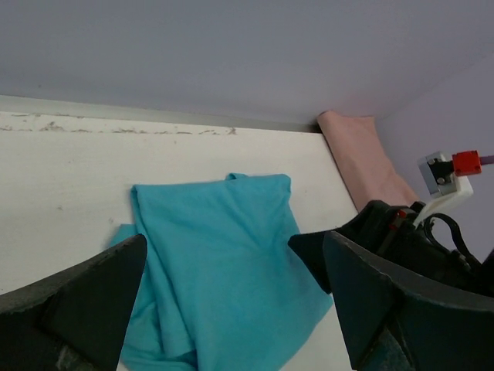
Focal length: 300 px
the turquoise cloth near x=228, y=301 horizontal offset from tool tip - left: 1.6 centimetres
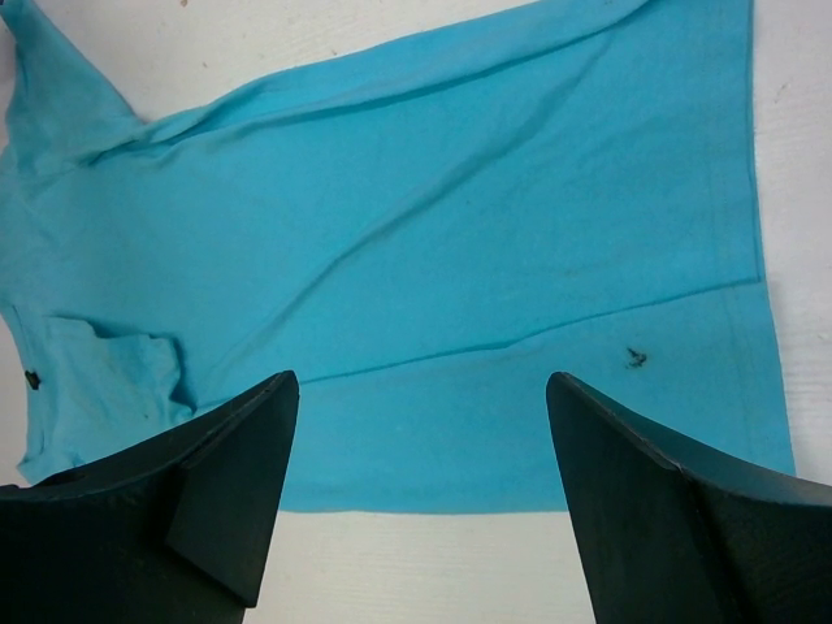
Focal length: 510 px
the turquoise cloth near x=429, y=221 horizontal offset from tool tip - right: 0.3 centimetres
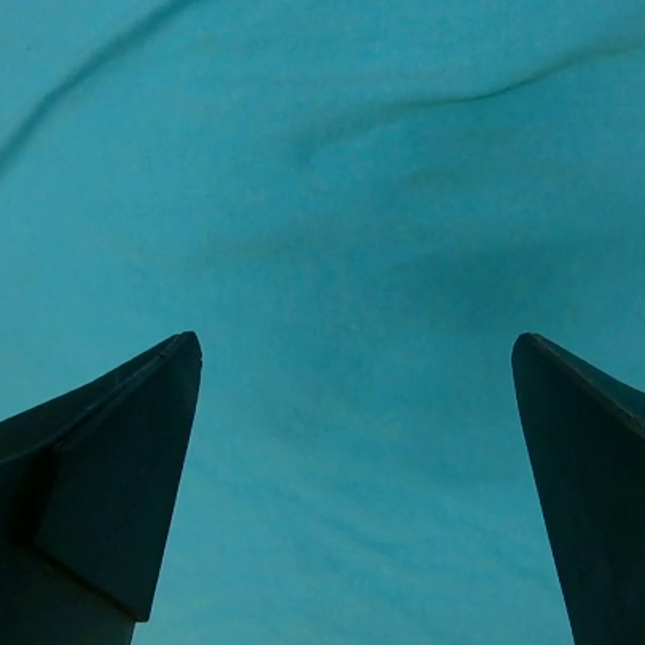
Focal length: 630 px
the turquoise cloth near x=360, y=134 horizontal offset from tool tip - right: 0.1 centimetres
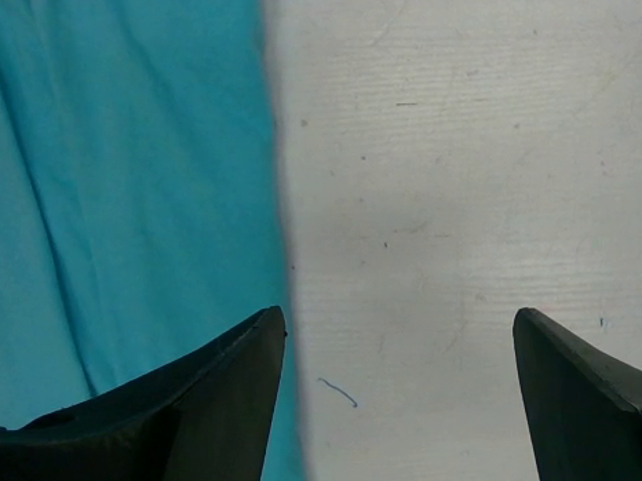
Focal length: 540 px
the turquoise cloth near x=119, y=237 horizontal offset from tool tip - left: 13.2 centimetres
